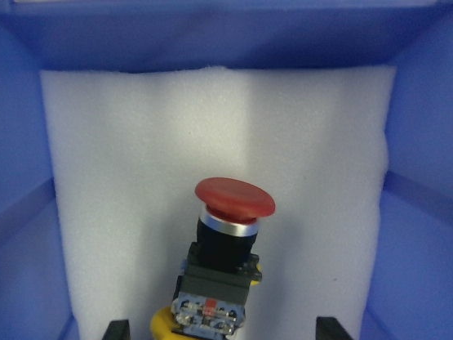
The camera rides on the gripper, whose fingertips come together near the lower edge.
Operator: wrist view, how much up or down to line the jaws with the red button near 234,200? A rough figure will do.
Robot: up: 2 inches
